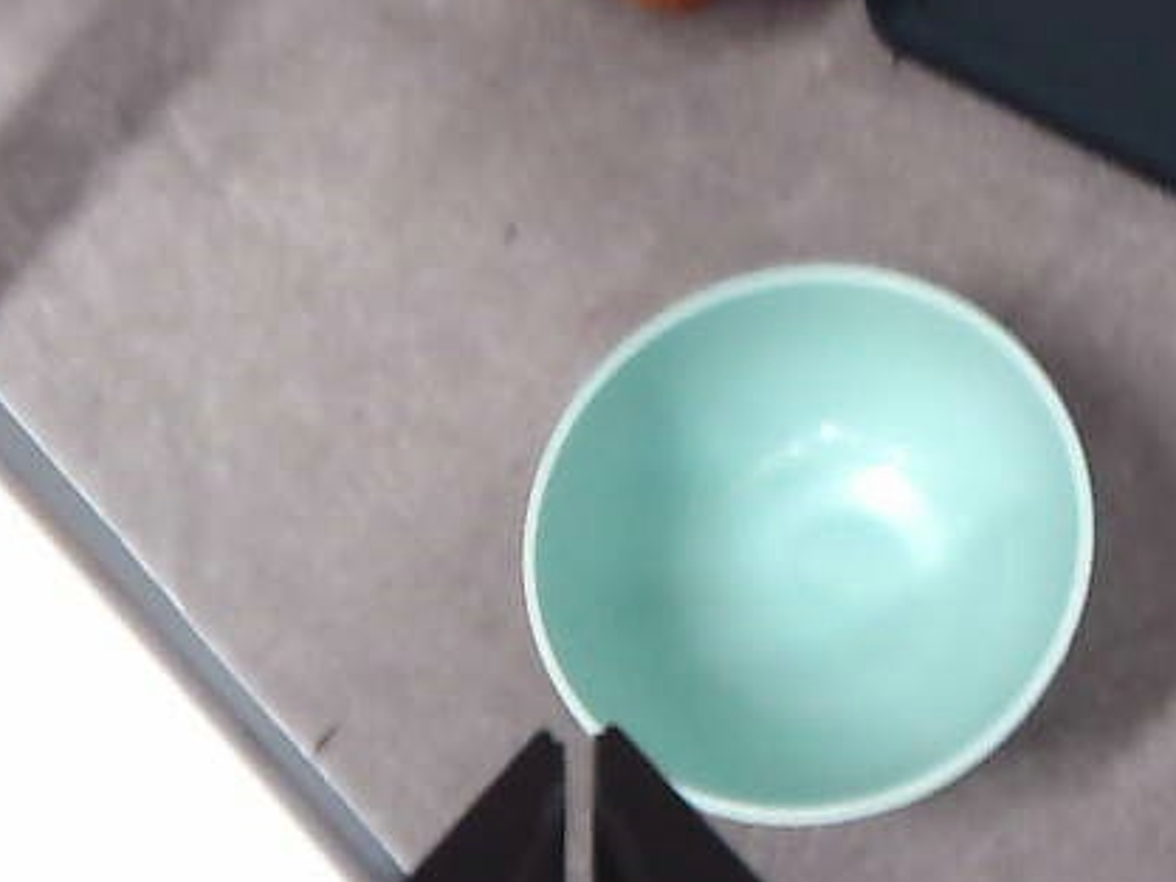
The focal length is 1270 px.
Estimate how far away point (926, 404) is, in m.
0.30
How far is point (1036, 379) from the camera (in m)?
0.26
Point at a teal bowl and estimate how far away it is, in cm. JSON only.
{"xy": [810, 539], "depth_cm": 31.9}
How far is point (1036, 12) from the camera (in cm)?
34.4
